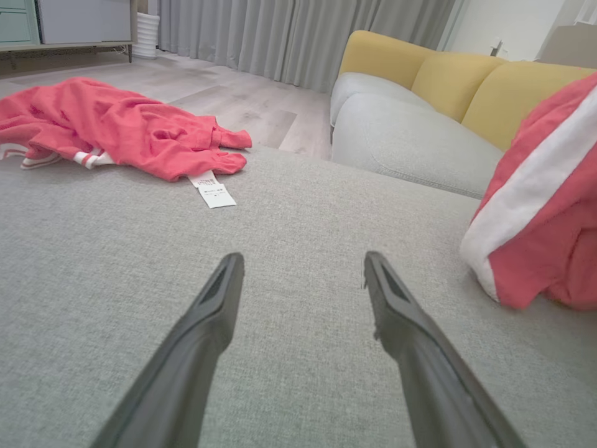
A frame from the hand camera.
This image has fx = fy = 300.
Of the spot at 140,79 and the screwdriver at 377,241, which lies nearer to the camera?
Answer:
No screwdriver in view
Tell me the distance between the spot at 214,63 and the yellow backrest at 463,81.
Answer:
Approximately 285.3 centimetres
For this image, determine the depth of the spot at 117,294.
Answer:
Approximately 18.2 centimetres
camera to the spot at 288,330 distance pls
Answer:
Approximately 18.5 centimetres
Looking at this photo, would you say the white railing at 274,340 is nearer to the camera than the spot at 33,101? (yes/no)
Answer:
Not found
